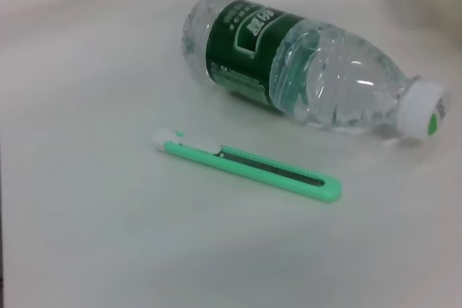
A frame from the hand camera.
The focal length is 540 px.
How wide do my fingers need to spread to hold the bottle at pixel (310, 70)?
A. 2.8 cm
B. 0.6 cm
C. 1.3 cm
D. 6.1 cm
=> D. 6.1 cm
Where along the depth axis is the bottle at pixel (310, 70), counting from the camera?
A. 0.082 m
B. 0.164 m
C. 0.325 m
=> C. 0.325 m
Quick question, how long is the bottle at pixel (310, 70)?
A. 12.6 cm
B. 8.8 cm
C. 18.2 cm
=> C. 18.2 cm
